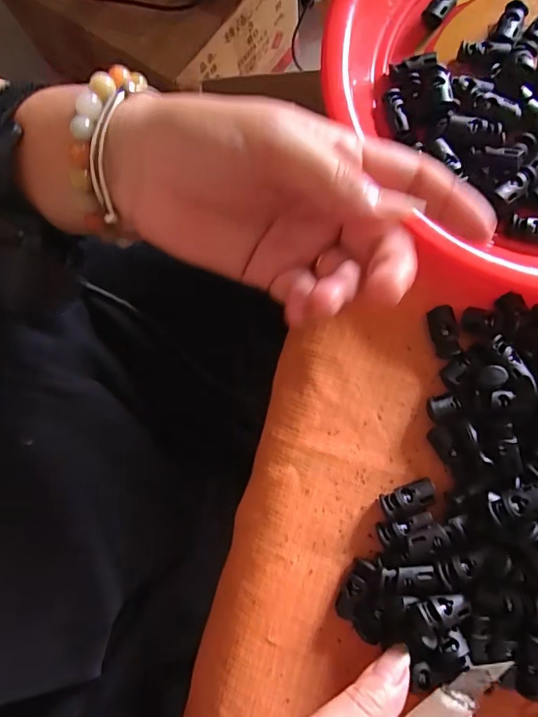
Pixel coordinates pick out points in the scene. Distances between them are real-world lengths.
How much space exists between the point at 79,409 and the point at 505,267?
248 millimetres

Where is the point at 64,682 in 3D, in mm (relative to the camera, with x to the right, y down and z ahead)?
(-105, 167, 257)

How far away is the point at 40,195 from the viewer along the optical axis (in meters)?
0.211

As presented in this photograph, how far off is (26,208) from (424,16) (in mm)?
249

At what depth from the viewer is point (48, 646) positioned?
0.815 feet

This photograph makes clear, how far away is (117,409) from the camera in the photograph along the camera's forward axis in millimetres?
306

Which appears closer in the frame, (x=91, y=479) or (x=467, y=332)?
(x=467, y=332)

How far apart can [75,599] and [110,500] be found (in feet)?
0.175

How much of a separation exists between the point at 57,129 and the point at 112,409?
0.542 ft

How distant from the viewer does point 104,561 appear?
11.02 inches

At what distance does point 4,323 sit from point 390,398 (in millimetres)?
218

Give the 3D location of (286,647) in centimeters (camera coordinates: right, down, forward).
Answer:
(0.9, 13.9, 23.2)

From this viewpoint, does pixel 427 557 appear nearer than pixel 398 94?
Yes

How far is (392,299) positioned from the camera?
0.166 m

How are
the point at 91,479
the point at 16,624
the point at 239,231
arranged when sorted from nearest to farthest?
the point at 239,231
the point at 16,624
the point at 91,479

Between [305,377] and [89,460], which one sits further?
[89,460]

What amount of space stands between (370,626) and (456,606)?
0.136 feet

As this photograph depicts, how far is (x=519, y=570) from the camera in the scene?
0.681 feet

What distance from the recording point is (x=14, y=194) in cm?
21.4

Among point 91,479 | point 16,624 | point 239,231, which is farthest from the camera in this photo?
point 91,479

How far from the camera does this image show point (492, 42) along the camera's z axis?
10.17 inches

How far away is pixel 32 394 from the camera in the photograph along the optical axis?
269 millimetres

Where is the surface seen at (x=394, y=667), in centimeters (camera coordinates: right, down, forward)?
(5.5, 13.3, 20.5)
